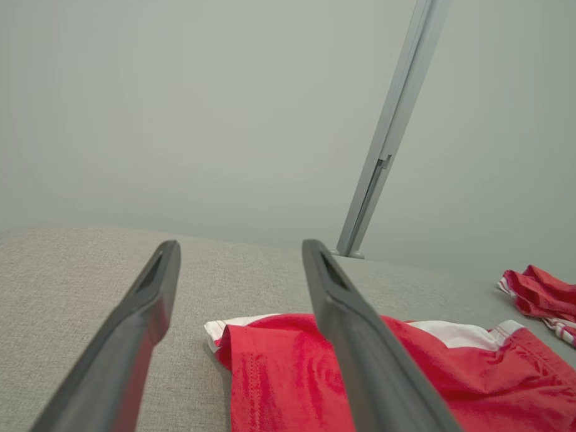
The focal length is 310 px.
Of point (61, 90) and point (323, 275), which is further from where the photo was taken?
point (61, 90)

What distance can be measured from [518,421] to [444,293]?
0.22m

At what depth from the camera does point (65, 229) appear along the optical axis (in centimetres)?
40.5

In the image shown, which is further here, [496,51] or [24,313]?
[496,51]

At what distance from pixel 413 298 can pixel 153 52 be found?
58.7 centimetres

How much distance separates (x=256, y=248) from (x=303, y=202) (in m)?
0.29

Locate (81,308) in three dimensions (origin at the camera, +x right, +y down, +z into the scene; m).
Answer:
(-0.192, 0.088, 0.266)

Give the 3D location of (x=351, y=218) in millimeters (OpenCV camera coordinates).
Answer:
(150, 7, 775)

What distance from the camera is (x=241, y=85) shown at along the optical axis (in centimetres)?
59.5

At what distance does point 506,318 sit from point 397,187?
0.39 m

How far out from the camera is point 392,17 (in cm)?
60.4

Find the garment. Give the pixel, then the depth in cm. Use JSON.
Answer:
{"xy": [442, 376], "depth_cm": 25.4}

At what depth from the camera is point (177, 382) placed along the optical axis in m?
0.22

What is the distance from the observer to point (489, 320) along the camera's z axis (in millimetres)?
410

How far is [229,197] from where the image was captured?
0.69 m

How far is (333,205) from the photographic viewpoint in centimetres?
74.7

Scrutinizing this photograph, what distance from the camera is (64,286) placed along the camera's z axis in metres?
0.29

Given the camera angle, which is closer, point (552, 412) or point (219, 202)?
point (552, 412)
